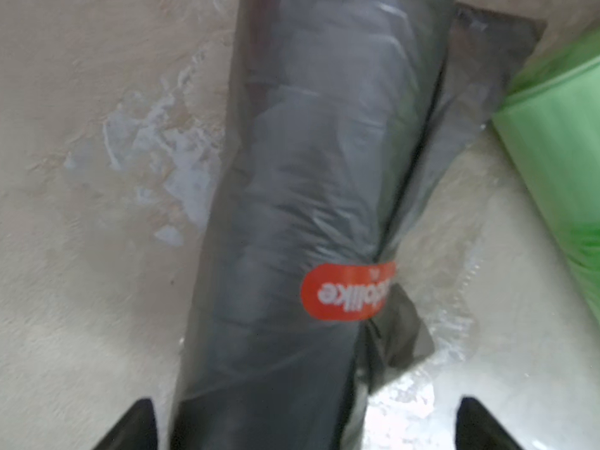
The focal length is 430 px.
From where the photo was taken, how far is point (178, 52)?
0.365 ft

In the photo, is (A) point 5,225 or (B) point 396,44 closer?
(B) point 396,44

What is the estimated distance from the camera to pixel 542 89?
75 millimetres

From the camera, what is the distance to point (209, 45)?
11.0 centimetres

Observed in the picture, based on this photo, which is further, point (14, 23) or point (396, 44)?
point (14, 23)

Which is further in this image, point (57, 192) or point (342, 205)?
point (57, 192)

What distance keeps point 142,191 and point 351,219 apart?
6.8cm

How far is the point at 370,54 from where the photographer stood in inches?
2.85

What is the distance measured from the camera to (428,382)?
0.123 meters

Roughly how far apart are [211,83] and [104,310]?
2.67 inches

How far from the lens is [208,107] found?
0.372ft

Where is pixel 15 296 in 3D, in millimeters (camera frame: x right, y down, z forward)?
(-82, 19, 127)

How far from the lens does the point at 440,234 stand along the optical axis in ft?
0.377

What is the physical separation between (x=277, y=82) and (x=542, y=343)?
9.8 centimetres

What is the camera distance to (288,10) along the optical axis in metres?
0.074

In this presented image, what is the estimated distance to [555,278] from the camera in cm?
11.4

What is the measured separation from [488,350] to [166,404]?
9.2 cm

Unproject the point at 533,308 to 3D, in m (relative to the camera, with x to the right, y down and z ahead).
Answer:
(0.063, 0.020, 0.116)

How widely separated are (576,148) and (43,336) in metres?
0.141

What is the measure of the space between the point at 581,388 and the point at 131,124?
140 millimetres

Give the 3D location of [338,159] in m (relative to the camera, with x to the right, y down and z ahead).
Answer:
(0.007, -0.011, 0.075)
